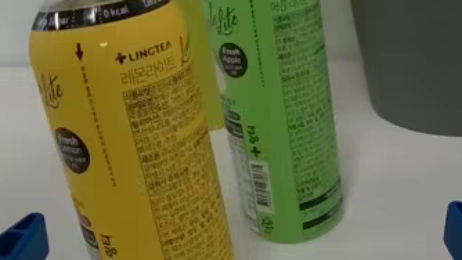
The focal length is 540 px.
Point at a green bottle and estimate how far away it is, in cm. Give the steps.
Location: (262, 4)
Opposite edges: (216, 64), (324, 50)
Apparent size = sqrt((324 - 216)**2 + (64 - 50)**2) = 109 px
Physical size ~ 5.9 cm
Distance = focal length * physical size / apparent size = 540 * 5.9 / 109 = 29.2 cm
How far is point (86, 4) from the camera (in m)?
0.197
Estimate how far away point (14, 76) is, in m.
0.745
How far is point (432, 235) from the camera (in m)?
0.304
